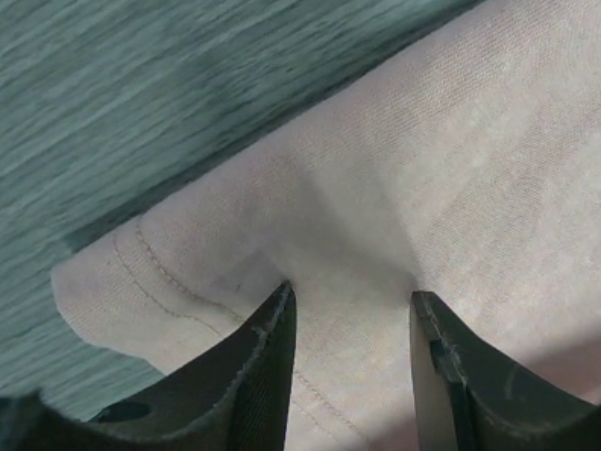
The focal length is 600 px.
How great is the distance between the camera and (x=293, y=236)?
0.466ft

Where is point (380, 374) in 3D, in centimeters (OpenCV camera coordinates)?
(2.3, 4.2, 16.8)

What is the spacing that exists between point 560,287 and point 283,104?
0.288 feet

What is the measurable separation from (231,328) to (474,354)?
0.075 m

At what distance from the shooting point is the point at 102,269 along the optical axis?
0.139 m

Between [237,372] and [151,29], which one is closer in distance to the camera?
[237,372]

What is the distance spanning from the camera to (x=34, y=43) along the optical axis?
4.99 inches

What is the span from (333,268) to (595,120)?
0.071m

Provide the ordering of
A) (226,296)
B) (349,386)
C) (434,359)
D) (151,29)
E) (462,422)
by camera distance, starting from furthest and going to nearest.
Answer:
(349,386)
(226,296)
(151,29)
(434,359)
(462,422)

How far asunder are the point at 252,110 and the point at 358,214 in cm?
3.4

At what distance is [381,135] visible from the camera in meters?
0.128

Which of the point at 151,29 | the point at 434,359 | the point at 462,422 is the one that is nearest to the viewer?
the point at 462,422

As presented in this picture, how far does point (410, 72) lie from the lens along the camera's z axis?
4.80 inches

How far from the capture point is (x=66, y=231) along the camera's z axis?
149mm

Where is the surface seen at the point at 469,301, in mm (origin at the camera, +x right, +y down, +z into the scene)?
(45, 20, 156)

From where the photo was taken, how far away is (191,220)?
138 millimetres

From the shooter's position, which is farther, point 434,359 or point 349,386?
point 349,386

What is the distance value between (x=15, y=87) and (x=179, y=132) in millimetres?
34

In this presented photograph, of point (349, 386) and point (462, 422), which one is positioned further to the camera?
point (349, 386)

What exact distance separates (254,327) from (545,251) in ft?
0.261

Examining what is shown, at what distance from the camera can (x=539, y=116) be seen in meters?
0.129

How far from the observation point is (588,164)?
0.135m

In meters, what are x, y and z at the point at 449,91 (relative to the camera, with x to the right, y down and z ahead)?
(0.032, -0.028, 0.123)
